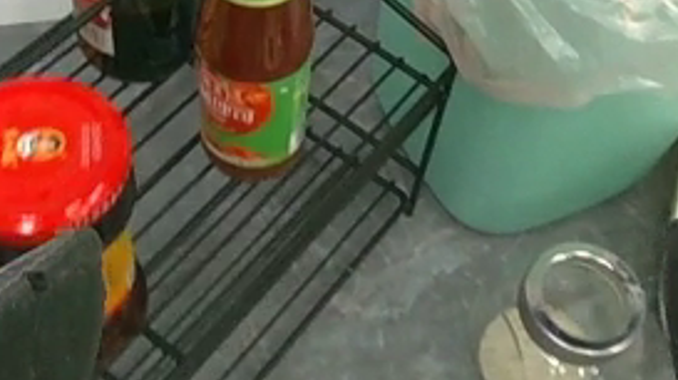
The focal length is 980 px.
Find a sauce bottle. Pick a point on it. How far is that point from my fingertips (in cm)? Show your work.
Where the fingertips would meet: pixel (379, 252), depth ≈ 14.9 cm
Sauce bottle: pixel (257, 21), depth ≈ 40.6 cm
Ahead = object depth - fingertip depth = 40.6 - 14.9 = 25.7 cm
Right of the fingertips ≈ -5.5 cm
Down from the fingertips ≈ -6.2 cm
Straight-line distance = √(ahead² + right² + down²) = √(25.7² + (-5.5)² + (-6.2)²) = 27.0 cm
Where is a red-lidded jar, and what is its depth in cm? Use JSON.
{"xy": [36, 152], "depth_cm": 33.3}
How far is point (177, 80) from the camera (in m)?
0.701
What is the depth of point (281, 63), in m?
0.429
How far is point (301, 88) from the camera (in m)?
0.457
